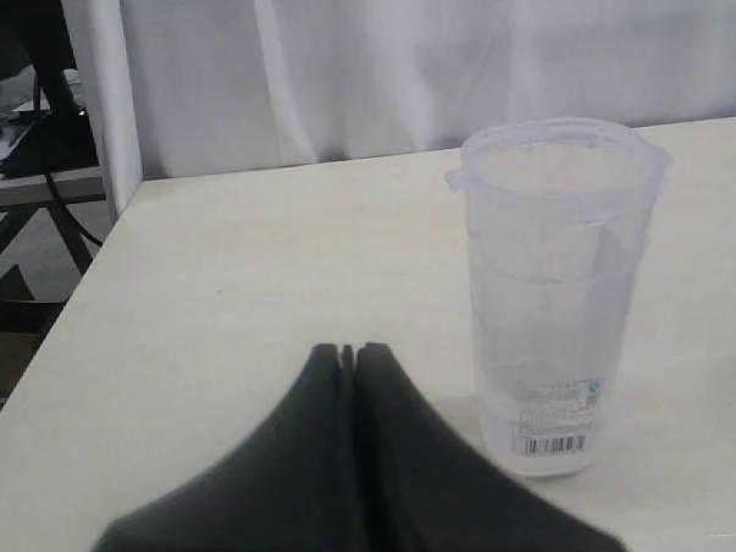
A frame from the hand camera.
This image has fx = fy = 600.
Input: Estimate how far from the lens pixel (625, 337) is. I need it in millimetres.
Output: 393 millimetres.
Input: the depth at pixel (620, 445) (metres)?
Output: 0.326 metres.
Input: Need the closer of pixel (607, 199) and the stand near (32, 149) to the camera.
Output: Pixel (607, 199).
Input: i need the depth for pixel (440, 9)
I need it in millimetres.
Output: 595 millimetres.
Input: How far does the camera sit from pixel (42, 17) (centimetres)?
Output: 67.1 centimetres.
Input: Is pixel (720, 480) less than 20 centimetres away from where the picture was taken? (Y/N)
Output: N.
